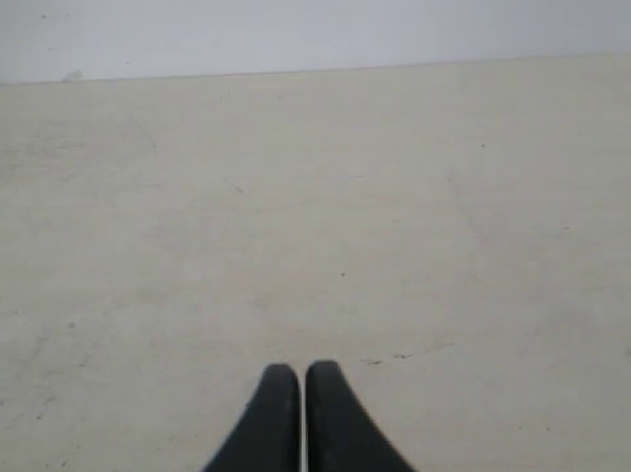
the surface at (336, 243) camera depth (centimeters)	42
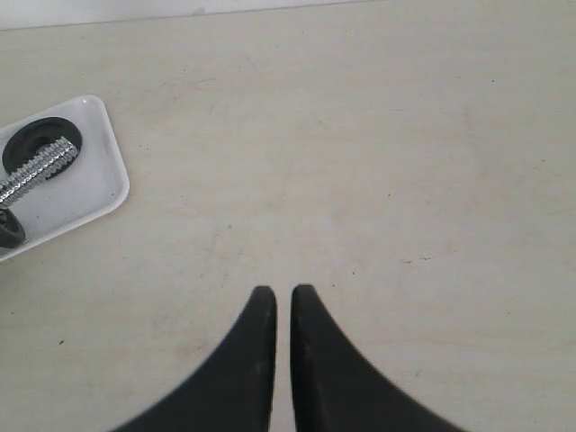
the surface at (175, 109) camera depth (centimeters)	55
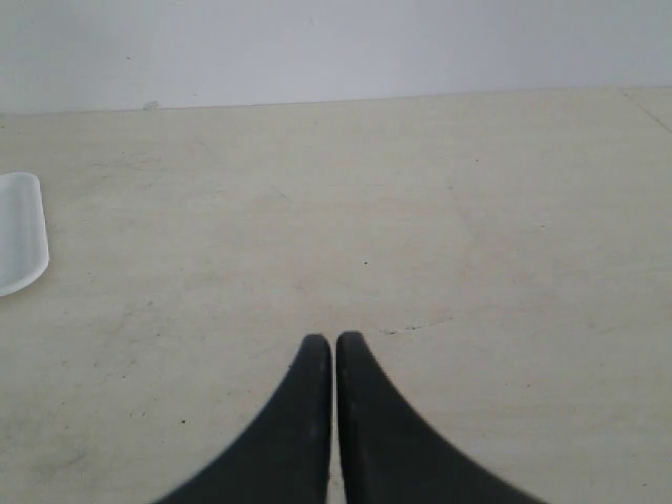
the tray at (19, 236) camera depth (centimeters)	44
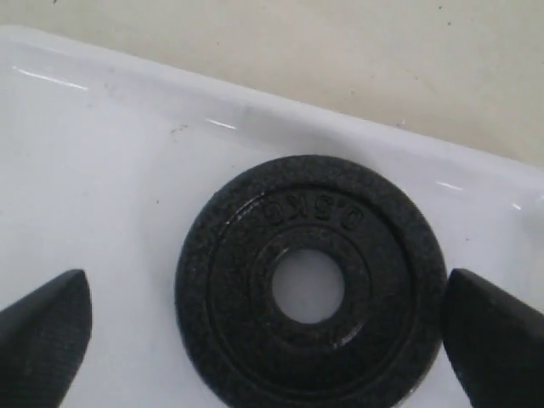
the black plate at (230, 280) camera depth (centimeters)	13
